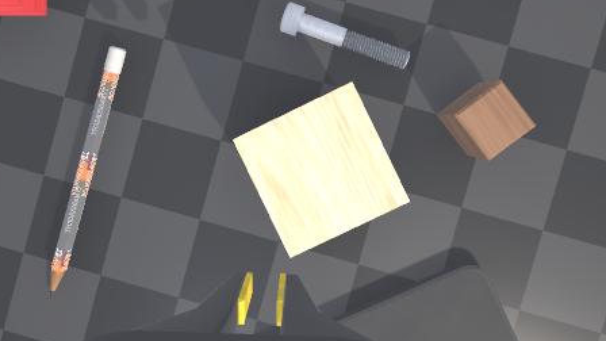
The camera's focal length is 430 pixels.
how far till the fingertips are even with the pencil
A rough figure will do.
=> 79 mm
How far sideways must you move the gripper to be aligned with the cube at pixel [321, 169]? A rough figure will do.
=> right by 20 mm
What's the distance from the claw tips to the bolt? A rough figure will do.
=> 127 mm
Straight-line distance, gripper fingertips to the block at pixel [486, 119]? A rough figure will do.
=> 129 mm
